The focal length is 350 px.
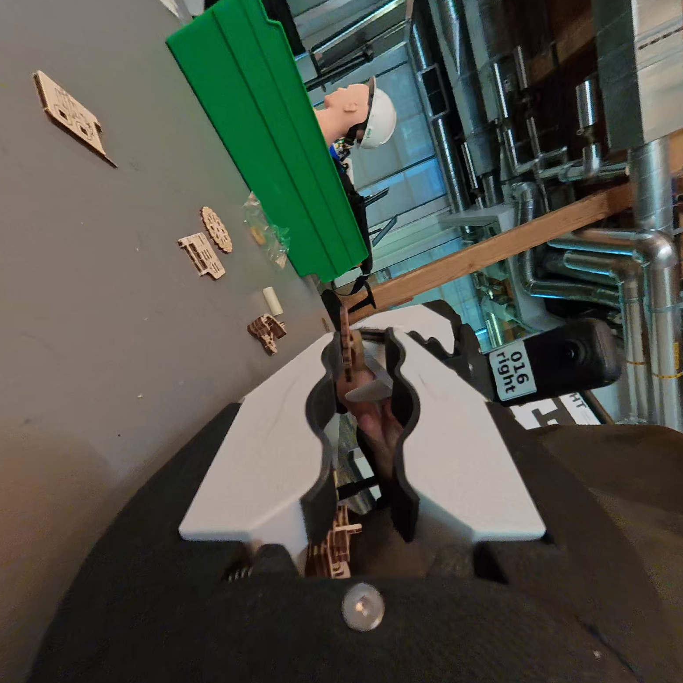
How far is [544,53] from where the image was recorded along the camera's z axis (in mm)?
3565

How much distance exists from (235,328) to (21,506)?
6.29 inches

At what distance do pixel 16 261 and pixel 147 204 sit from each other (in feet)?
0.33

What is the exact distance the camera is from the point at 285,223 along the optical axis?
0.47 m

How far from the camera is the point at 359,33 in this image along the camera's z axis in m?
1.05

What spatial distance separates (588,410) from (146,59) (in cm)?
93.0

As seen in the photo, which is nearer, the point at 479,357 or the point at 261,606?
the point at 261,606

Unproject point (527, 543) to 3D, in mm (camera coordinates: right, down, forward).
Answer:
(33, 36, 57)

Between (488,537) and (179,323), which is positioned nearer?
(488,537)

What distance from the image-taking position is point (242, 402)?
0.10 metres

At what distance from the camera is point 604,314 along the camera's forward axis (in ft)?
10.88

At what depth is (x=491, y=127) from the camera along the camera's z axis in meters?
4.70

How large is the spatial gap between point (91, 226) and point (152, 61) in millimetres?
229

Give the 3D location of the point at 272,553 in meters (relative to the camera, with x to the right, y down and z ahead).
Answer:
(-0.011, 0.036, 0.058)

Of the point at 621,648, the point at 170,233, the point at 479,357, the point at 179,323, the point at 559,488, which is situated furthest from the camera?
the point at 479,357

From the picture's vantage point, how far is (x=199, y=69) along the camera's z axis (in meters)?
0.37

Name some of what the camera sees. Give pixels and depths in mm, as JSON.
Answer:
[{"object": "grey desk", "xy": [62, 355], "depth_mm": 113}, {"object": "round wooden gear", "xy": [216, 229], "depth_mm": 272}, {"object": "green plastic bin", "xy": [262, 136], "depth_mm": 402}]

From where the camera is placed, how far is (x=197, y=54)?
0.36 m
